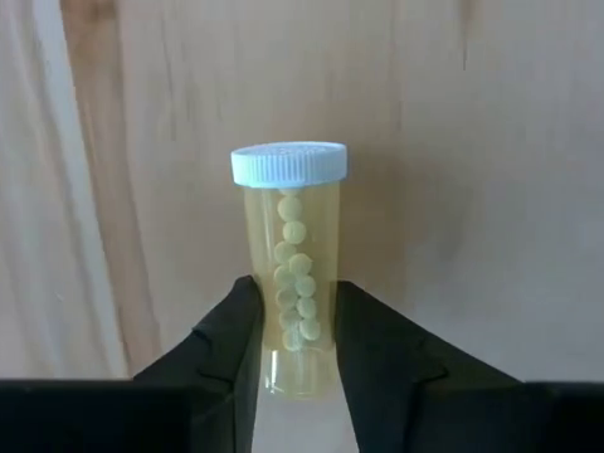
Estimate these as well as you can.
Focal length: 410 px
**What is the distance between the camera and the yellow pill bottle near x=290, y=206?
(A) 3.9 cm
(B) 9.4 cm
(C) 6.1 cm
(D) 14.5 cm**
B

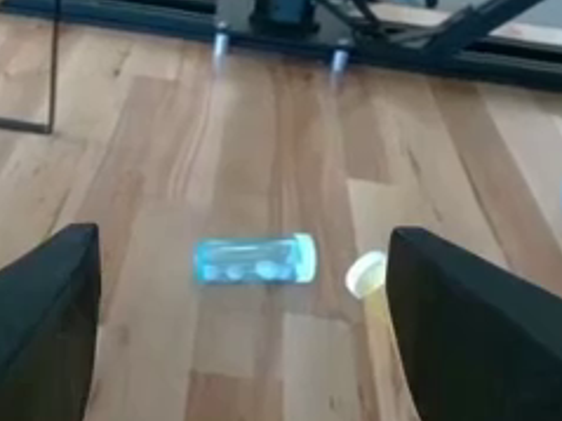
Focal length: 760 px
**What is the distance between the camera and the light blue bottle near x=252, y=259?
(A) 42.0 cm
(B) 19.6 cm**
A

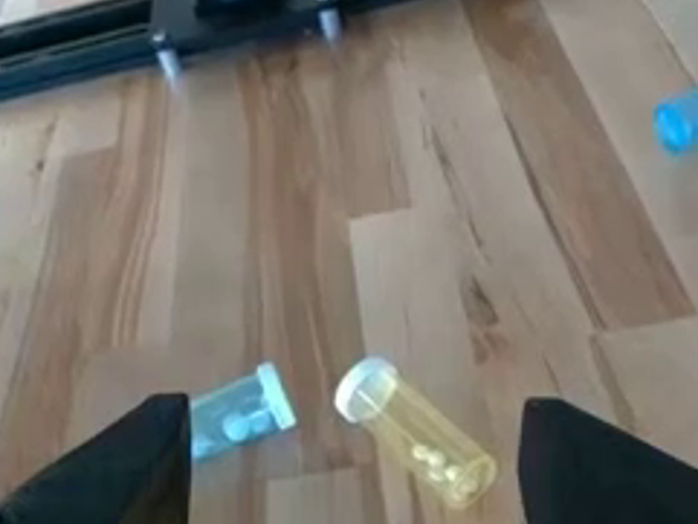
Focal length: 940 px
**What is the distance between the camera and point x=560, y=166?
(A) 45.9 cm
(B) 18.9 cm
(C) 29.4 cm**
A

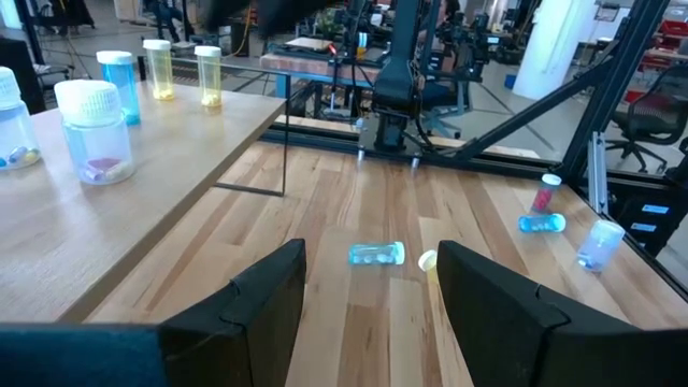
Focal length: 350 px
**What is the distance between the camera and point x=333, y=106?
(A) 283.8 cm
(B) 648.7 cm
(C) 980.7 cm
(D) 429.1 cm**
A

